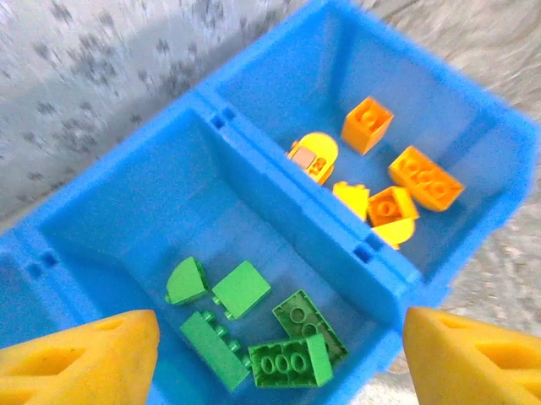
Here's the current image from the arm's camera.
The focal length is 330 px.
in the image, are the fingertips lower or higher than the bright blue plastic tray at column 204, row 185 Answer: lower
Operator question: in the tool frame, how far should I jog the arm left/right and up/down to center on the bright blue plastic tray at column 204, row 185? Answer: left by 7.4 cm / down by 5.4 cm
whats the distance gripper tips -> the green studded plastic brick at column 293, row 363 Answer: 16.8 cm
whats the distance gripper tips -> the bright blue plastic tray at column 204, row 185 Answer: 25.1 cm
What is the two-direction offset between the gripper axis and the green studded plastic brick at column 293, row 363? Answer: right by 1.1 cm / down by 13.6 cm
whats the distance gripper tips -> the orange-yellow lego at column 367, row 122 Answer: 26.5 cm
